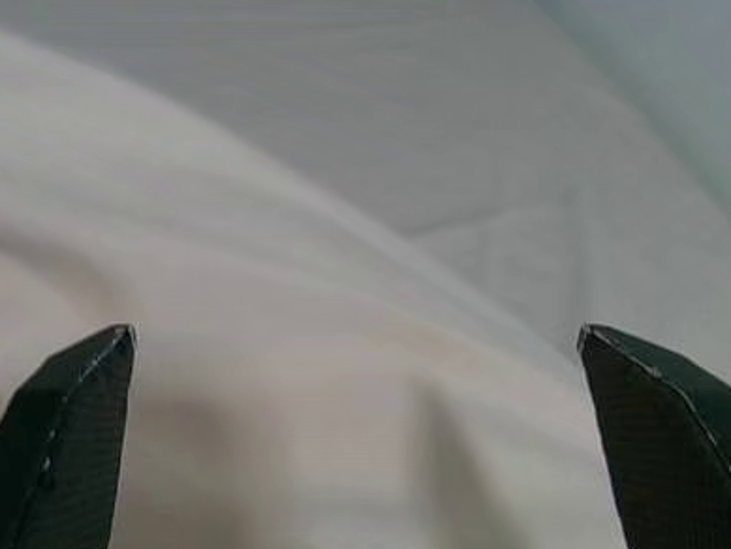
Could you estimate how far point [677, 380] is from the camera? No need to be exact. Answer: about 0.09 meters
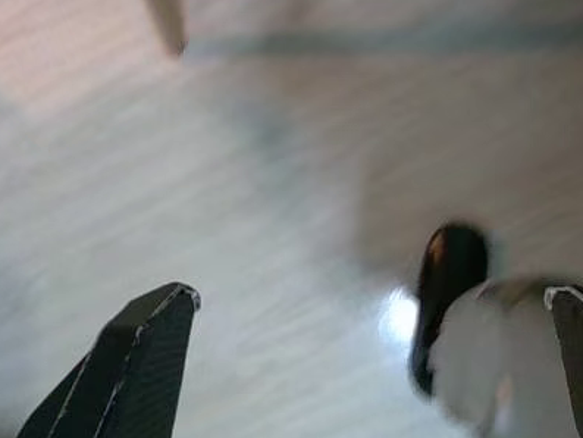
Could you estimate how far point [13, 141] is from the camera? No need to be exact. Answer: about 0.71 meters
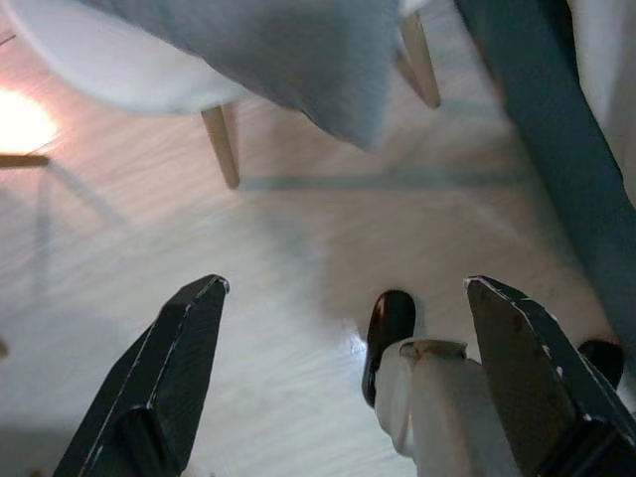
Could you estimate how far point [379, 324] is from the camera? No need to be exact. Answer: about 0.63 meters
